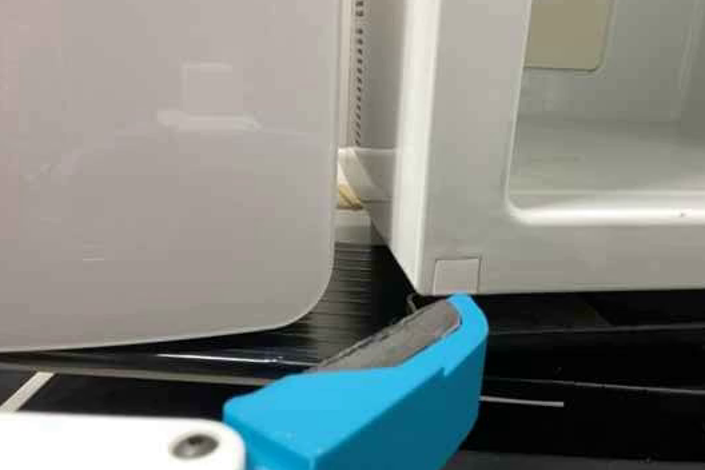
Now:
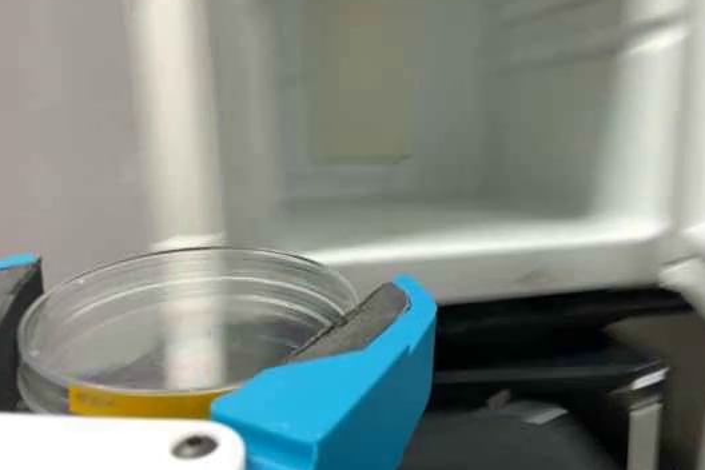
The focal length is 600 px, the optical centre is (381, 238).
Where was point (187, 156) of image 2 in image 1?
[424, 55]
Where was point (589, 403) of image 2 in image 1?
out of view
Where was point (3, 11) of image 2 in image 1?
out of view
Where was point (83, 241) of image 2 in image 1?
[271, 164]
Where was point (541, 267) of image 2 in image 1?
out of view
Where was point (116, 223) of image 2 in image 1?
[314, 143]
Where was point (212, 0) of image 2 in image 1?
out of view
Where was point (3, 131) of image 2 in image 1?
[177, 4]
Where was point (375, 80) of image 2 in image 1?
out of view
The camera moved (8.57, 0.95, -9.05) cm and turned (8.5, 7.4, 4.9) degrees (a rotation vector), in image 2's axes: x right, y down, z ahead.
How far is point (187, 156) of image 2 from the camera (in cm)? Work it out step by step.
Match in image 1: (424, 55)
Lens distortion: small
Corrected for the turn = (424, 55) rotated by (-8.5, -7.4, -4.9) degrees = (335, 149)
Parallax in x = 335 - 187 = 148 px
Pixels from centre = 335 - 381 = -46 px
Depth = (focal length * move right - pixels from centre * move ahead) / parallax = (600 * 8.57 - (-46) * (-9.05)) / 148 = (5142 - 416.3) / 148 = 4725.7 / 148 = 31.9 cm
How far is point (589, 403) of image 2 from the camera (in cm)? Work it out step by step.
Match in image 1: out of view, so can't triangulate
Depth by eye ~ 37.5 cm
